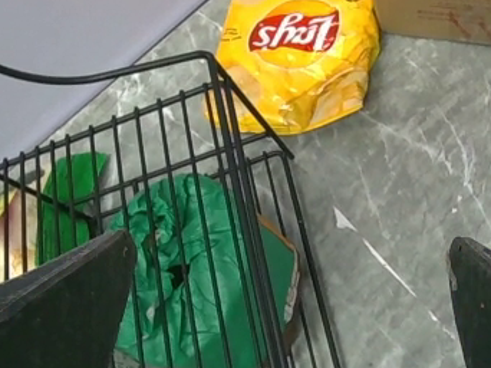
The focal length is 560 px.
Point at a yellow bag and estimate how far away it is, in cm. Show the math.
Position in the image: (299, 48)
Edges: (219, 46), (373, 7)
Apparent span = √((373 - 219)² + (46 - 7)²) = 159 px
Physical span ≈ 14.6 cm
Distance = focal length × physical span / apparent span = 560 × 14.6 / 159 = 51.4 cm
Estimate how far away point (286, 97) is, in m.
0.495
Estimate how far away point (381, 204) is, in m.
0.466
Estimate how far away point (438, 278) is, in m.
0.432
